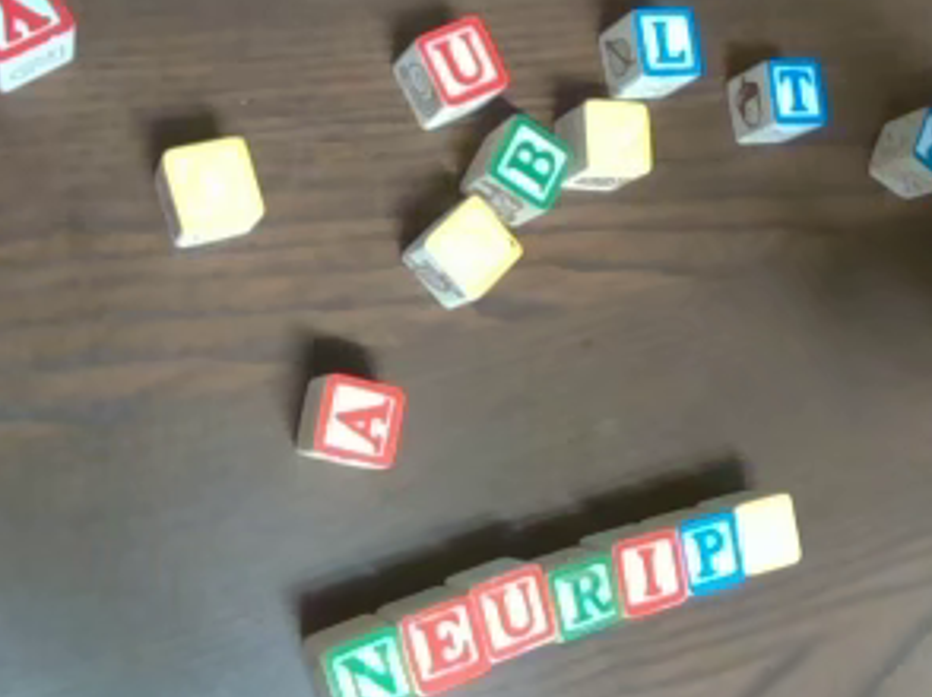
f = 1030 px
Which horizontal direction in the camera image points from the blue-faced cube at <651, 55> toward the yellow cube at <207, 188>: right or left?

left

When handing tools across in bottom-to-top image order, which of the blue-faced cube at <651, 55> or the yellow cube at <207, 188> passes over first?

the yellow cube

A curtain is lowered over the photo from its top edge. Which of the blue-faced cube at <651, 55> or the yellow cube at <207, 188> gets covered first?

the blue-faced cube

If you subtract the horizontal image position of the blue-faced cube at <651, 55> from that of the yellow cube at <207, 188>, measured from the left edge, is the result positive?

no

